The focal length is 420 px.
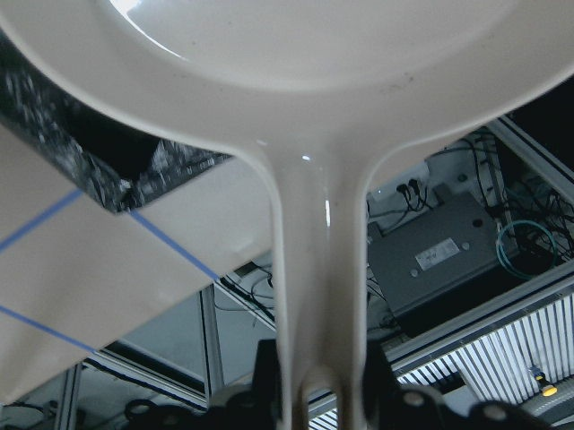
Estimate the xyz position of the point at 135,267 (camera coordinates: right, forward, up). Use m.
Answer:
(-0.200, 0.547, -0.067)

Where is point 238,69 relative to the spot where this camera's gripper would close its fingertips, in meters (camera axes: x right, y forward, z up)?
(-0.032, 0.006, 0.117)

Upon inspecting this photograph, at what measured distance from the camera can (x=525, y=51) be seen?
14.6 centimetres

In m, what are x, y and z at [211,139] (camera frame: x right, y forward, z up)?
(-0.024, 0.132, 0.024)

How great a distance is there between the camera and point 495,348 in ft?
3.261

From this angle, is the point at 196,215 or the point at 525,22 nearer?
the point at 525,22

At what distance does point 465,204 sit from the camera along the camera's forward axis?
145.8 centimetres

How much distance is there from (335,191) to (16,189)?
0.424 m

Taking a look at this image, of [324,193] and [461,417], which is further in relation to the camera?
[324,193]

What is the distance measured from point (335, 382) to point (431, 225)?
4.681 ft

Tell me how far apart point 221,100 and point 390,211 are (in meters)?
1.453

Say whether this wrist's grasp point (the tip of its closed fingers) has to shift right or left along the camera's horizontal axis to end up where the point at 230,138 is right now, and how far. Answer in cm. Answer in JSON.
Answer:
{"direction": "left", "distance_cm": 3.1}

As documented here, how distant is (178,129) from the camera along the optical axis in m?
0.131

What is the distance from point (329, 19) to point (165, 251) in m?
0.433

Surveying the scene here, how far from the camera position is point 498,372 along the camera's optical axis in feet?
3.562

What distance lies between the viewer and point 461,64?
15.9 centimetres

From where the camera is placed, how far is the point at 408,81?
16.3cm

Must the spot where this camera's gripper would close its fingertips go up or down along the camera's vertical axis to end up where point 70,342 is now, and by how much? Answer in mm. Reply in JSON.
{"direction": "down", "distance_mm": 128}

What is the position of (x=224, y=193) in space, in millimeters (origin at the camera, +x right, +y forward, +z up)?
(-77, 505, 27)

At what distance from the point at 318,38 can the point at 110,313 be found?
542mm

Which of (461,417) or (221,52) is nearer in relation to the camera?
(461,417)

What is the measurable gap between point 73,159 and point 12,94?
0.188 ft

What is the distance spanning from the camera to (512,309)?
931 millimetres

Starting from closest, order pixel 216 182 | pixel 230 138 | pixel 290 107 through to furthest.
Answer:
pixel 230 138 < pixel 290 107 < pixel 216 182

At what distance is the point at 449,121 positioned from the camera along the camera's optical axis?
0.458 feet

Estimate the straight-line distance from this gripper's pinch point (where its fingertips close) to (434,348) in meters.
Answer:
0.903

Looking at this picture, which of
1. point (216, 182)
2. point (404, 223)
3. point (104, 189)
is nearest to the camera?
point (104, 189)
